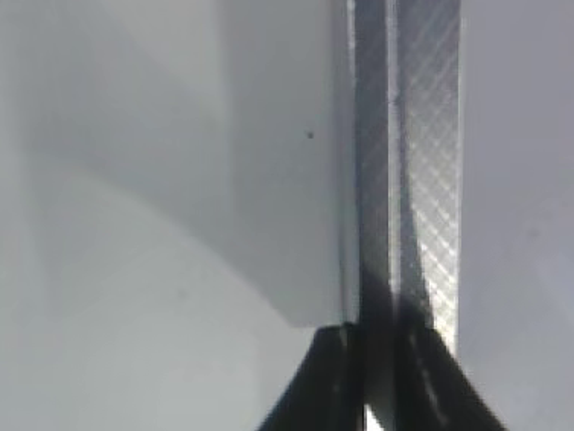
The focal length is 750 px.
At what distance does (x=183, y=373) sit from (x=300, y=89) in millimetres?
64

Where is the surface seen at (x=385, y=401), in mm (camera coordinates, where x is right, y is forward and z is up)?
(17, 131, -32)

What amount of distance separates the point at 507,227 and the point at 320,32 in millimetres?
52

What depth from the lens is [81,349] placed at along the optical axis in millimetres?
152

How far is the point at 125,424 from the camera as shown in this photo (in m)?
0.16

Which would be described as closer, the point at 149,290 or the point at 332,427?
the point at 332,427

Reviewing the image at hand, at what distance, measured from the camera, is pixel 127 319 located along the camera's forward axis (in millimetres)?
150

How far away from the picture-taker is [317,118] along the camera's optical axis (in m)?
0.14

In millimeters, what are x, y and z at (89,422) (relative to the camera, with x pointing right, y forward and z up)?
(-40, 160, -42)

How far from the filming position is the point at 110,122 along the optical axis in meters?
0.13

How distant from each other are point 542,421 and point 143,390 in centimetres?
8.5

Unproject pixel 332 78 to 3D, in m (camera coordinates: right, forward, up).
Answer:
(0.008, 0.132, 0.024)

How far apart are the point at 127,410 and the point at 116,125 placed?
6.1cm

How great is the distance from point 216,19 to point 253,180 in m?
0.03

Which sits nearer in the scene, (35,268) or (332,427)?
(332,427)

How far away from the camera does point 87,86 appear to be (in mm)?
130

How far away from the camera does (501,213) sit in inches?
5.55

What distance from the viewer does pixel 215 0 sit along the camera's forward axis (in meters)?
0.13

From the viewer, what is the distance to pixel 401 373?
10.2 cm
